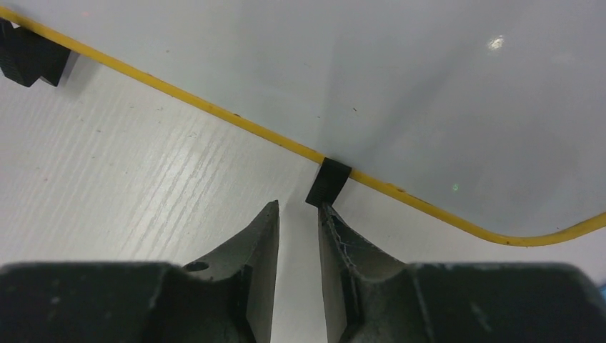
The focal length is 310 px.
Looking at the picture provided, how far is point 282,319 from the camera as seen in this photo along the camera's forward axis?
0.168 m

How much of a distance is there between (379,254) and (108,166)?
151 mm

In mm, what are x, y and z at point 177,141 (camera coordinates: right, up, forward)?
(-67, 17, 167)

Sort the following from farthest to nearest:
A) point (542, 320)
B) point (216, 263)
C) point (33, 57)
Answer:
point (33, 57) → point (216, 263) → point (542, 320)

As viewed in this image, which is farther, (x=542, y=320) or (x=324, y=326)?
(x=324, y=326)

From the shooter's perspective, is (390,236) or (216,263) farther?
(390,236)

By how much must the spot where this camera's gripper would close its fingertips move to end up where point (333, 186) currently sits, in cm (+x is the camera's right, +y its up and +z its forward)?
(1.7, 1.0, -0.1)

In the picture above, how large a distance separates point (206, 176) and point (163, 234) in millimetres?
39

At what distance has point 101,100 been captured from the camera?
0.544 ft

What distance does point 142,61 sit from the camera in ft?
0.504

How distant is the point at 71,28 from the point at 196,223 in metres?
0.114

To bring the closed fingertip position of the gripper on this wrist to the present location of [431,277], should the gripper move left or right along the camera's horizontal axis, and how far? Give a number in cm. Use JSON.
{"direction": "right", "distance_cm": 1.6}

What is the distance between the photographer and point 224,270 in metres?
0.070

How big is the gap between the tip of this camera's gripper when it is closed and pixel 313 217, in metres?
0.023

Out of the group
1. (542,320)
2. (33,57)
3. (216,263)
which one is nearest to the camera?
(542,320)

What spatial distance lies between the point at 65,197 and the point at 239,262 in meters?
0.142

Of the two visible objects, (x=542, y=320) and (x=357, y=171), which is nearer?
(x=542, y=320)

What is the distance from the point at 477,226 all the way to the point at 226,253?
0.146 meters

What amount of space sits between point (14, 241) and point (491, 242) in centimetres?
26.0

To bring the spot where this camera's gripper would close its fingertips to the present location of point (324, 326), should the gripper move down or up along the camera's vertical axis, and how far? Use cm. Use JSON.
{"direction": "down", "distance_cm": 6.8}

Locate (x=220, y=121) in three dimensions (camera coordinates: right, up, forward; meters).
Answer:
(-0.044, 0.028, 0.168)

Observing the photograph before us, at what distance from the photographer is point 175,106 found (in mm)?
167

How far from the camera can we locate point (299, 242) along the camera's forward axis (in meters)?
0.169

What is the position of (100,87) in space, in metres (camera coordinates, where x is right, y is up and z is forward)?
(-0.109, 0.046, 0.166)

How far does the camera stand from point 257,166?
0.169 meters

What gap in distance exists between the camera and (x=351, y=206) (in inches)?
6.70

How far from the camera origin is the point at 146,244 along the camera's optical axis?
0.543 feet
